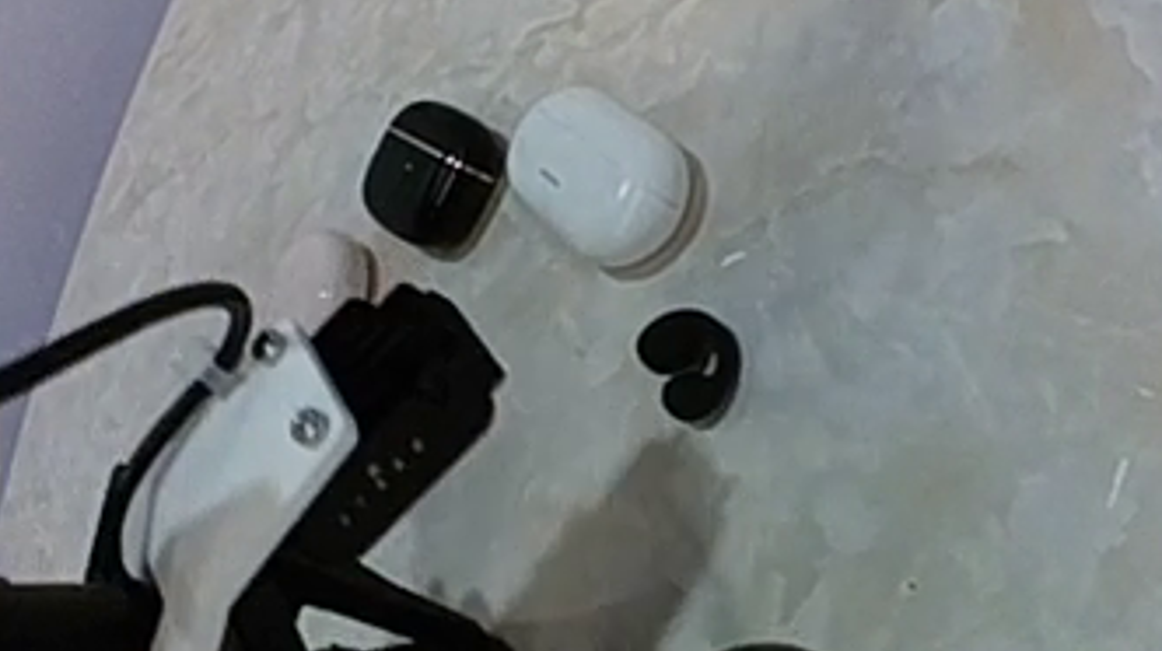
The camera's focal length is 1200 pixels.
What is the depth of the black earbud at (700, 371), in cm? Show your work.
True span ≈ 2.8 cm
Endpoints: (670, 311), (721, 414)
Apparent span = √((721 − 670)² + (414 − 311)²) = 115 px
Distance = focal length × true span / apparent span = 1200 × 2.8 / 115 = 29.2 cm
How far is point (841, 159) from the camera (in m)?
0.286
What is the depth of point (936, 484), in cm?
25.0
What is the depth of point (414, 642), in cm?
29.8
